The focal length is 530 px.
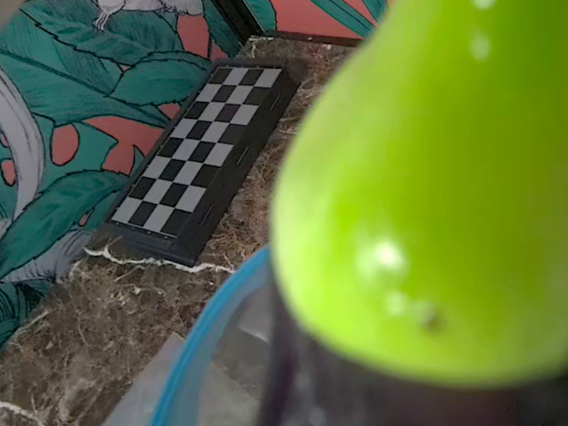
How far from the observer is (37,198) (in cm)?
69.7

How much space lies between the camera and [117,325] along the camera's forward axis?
597mm

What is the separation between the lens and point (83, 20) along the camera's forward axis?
67.1cm

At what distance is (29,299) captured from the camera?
2.377ft

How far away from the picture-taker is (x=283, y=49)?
723mm

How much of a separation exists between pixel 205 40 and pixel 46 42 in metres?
0.210

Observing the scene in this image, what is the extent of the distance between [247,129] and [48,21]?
10.12 inches

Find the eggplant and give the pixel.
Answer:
[479, 152]

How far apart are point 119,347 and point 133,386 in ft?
0.163

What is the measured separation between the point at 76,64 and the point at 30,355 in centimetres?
30.5

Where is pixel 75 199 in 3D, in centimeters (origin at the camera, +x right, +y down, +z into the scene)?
(-24.8, -2.1, 72.7)

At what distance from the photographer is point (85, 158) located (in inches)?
28.41

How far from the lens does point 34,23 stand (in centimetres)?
64.1

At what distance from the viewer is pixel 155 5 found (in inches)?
28.56

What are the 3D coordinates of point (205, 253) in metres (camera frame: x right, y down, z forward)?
(-0.074, 0.036, 0.587)
